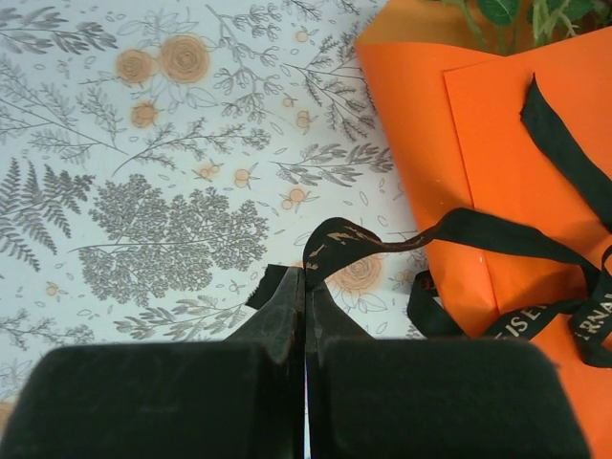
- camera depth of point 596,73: 10.1 inches
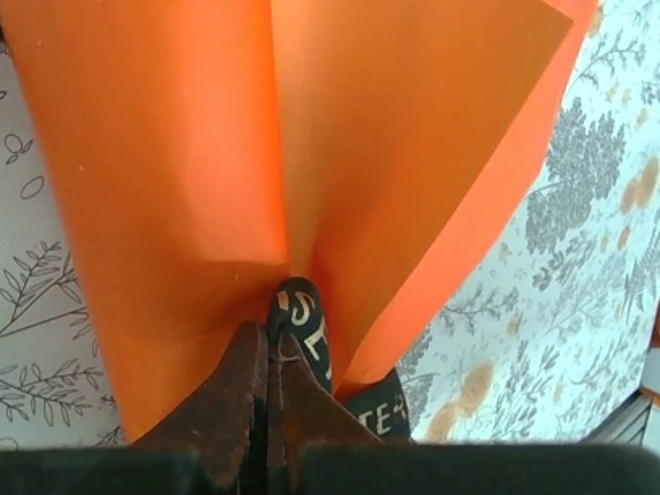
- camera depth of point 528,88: 5.6 inches
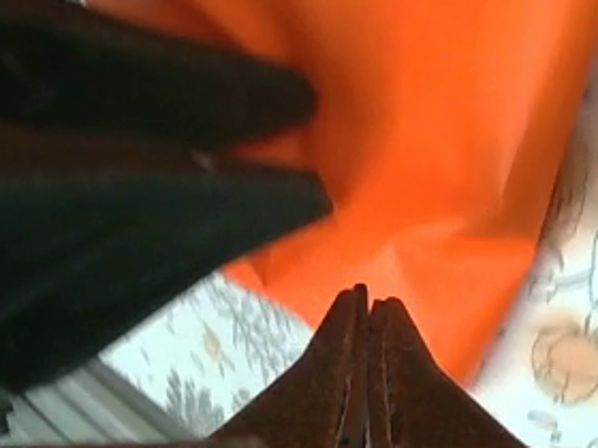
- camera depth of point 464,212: 6.6 inches
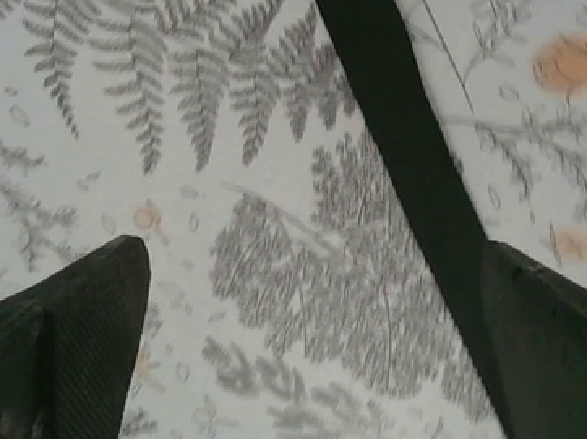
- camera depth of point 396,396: 10.7 inches
